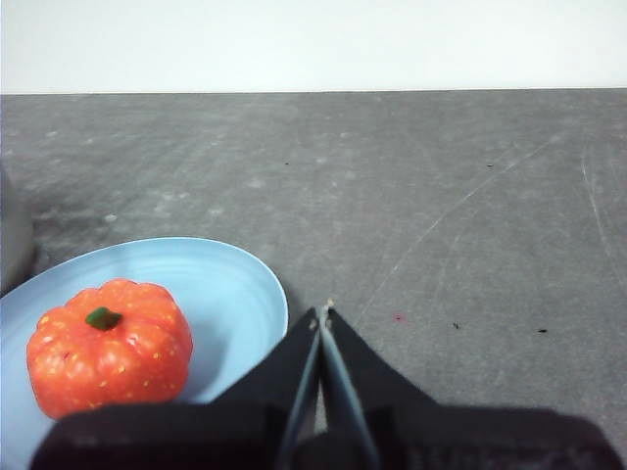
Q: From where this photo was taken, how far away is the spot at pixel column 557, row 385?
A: The depth is 9.8 in.
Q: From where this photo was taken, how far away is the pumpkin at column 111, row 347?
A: The depth is 8.4 in.
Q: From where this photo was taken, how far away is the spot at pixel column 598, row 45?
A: The depth is 25.5 in.
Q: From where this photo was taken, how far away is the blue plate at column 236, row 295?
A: The depth is 12.4 in.
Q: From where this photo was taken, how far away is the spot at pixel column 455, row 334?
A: The depth is 11.1 in.
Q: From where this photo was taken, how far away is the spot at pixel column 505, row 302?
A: The depth is 12.0 in.
